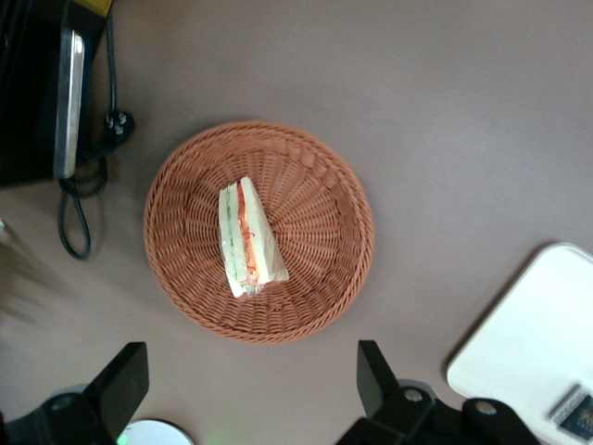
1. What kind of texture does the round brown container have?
It has a woven wicker texture.
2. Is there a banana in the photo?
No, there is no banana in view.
3. Tell me how far into the scene the basket seen at column 336, row 283 sits, measured from the camera. Round it.
Its depth is about 49 cm.
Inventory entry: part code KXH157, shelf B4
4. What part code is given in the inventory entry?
The part code is KXH157.
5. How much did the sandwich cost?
I can't tell its price from the photo.
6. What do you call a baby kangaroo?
A joey
7. Guess how far the sandwich seen at column 249, row 238 is from the lens. Round it.
I'd estimate 42 cm.
